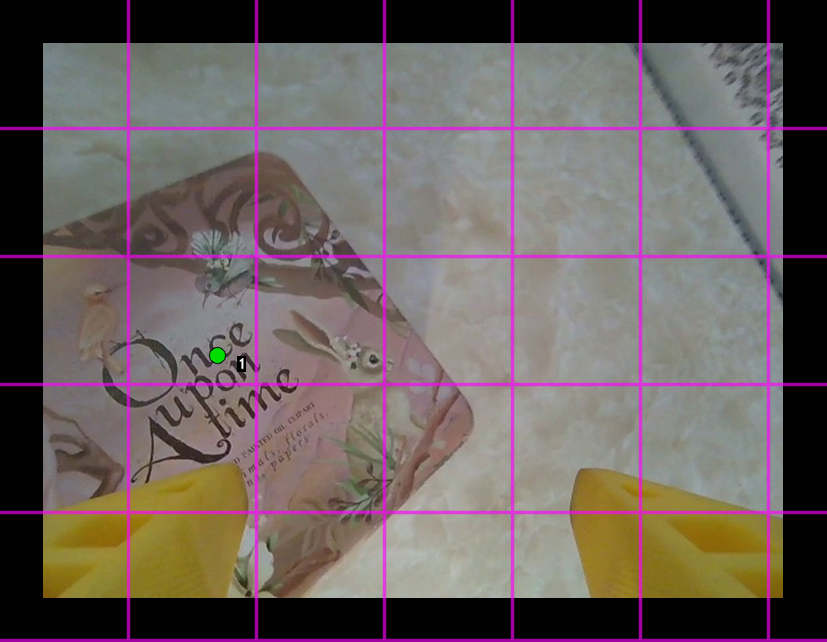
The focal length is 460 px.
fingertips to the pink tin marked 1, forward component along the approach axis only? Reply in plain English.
0.095 m along the approach axis.

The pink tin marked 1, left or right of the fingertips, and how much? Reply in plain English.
About 0.080 m left.

